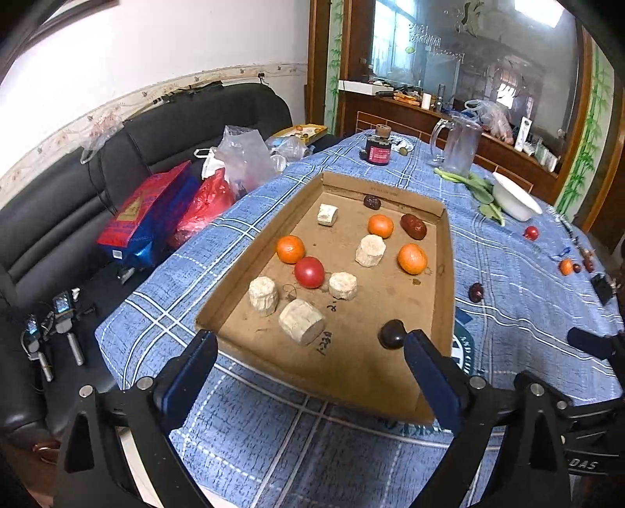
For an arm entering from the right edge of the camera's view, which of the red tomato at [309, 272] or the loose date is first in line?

The loose date.

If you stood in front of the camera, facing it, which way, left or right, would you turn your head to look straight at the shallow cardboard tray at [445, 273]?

Left.

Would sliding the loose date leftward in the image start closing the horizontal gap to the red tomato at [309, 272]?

Yes.

